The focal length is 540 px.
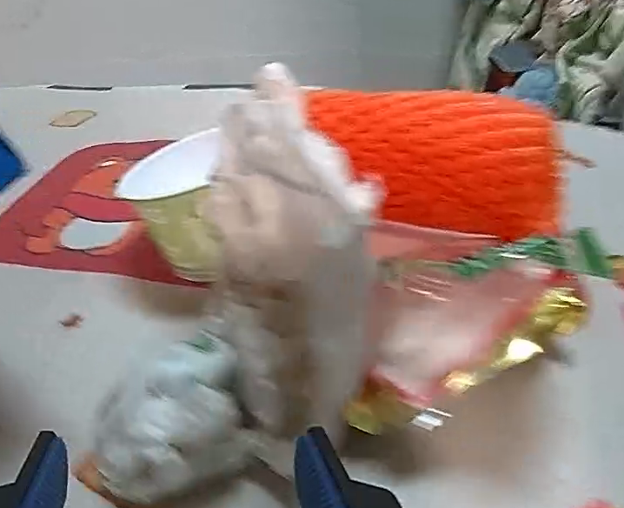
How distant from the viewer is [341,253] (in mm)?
137

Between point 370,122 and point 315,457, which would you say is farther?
point 370,122

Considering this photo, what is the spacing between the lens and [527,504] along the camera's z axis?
0.171 metres

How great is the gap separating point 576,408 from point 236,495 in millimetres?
149

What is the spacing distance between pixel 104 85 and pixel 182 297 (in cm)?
104.0

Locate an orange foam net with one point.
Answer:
(443, 163)

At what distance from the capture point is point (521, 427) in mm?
200

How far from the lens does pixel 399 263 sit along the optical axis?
17.6cm

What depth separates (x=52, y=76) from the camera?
3.587 feet

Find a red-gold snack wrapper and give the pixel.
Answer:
[469, 329]

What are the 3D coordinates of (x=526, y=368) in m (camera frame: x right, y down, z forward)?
(0.100, 0.048, 0.227)

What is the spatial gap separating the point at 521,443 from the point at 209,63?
110.5 centimetres

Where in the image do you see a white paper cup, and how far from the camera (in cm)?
(174, 207), 23.9 cm

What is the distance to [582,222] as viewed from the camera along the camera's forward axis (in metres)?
0.336

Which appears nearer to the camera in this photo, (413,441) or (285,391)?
(285,391)

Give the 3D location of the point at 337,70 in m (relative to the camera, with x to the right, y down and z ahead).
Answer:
(0.073, -0.415, 1.172)

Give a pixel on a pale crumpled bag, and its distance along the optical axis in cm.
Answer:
[287, 242], 14.8 cm

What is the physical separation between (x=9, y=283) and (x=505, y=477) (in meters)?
0.269

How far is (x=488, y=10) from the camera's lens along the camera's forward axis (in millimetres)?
1005

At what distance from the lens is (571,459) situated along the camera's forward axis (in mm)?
187

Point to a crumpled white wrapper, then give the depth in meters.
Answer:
(165, 424), 0.148 meters

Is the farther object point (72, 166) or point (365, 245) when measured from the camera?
point (72, 166)
